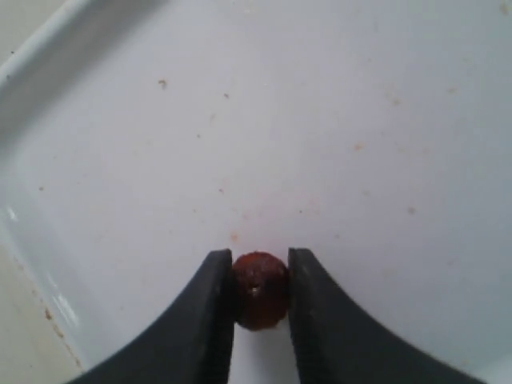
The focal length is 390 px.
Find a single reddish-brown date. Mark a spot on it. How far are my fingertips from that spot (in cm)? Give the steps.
Where the fingertips would meet: at (260, 279), depth ≈ 12.0 cm
Single reddish-brown date: at (260, 290), depth ≈ 10.3 cm
Ahead = object depth - fingertip depth = 10.3 - 12.0 = -1.7 cm
Right of the fingertips ≈ 0.0 cm
Down from the fingertips ≈ -0.1 cm
Total distance = √(ahead² + right² + down²) = √((-1.7)² + 0.0² + (-0.1)²) = 1.7 cm
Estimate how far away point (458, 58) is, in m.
0.115
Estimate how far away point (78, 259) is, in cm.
15.1
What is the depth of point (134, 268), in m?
0.145
